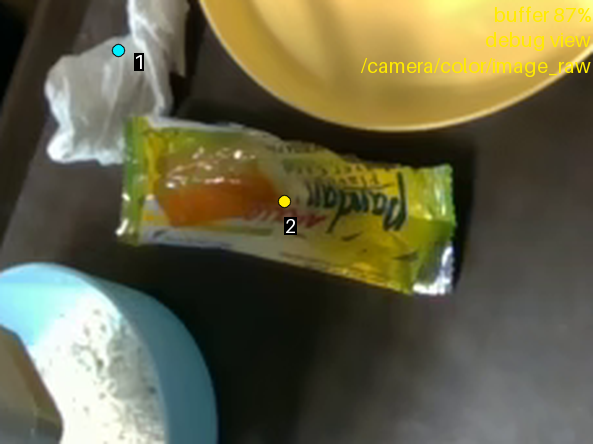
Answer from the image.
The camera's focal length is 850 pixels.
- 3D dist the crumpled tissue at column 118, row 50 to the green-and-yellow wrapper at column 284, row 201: 4 inches
